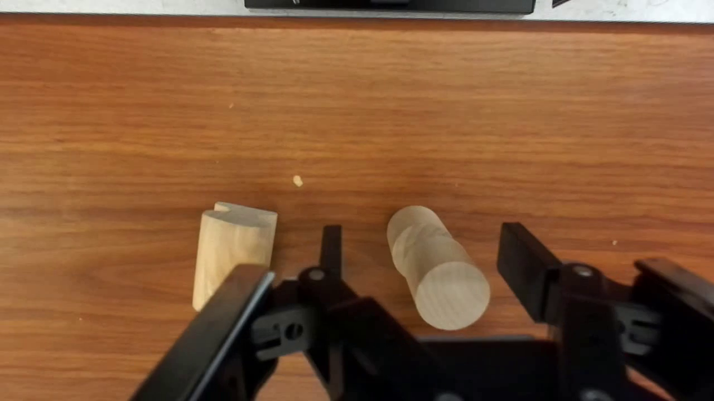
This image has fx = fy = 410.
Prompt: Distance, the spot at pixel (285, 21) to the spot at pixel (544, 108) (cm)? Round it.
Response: 13

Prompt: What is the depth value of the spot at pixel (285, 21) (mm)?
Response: 198

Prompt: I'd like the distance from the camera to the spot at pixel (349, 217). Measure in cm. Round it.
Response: 22

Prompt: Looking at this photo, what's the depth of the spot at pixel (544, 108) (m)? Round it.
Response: 0.21

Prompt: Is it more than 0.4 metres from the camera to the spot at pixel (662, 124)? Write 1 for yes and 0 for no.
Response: 0

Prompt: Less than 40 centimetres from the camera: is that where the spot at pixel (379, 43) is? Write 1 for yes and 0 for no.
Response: 1

